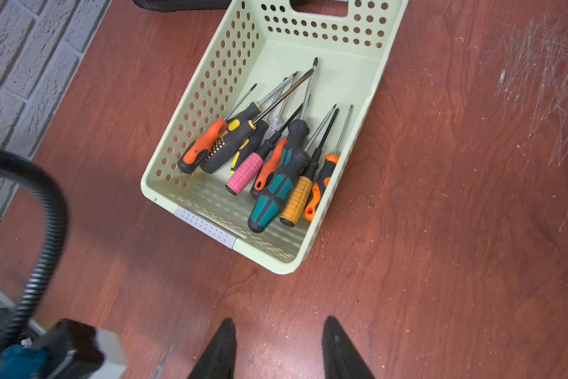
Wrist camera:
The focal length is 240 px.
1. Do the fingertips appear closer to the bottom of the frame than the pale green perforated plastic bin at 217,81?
Yes.
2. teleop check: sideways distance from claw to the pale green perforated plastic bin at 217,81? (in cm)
I'd say 9.6 cm left.
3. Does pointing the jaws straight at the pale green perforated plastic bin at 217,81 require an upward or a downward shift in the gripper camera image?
Camera frame says up.
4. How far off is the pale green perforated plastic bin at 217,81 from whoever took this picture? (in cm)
Looks like 33.6 cm.
